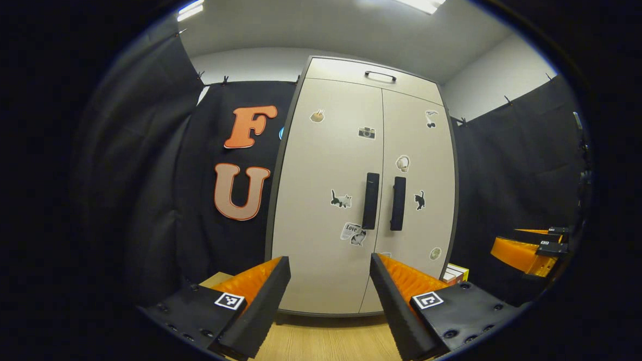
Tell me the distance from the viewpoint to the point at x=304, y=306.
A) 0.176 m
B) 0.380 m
B)
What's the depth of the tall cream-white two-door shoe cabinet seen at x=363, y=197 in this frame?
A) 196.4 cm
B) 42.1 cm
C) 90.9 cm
B)
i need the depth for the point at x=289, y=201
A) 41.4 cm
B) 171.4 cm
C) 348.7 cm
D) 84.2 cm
A)
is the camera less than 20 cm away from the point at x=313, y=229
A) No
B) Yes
A)
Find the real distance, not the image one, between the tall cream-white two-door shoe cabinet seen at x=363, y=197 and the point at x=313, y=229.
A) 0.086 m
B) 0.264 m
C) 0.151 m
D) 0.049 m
C)
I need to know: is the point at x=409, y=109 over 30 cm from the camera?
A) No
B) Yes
B)
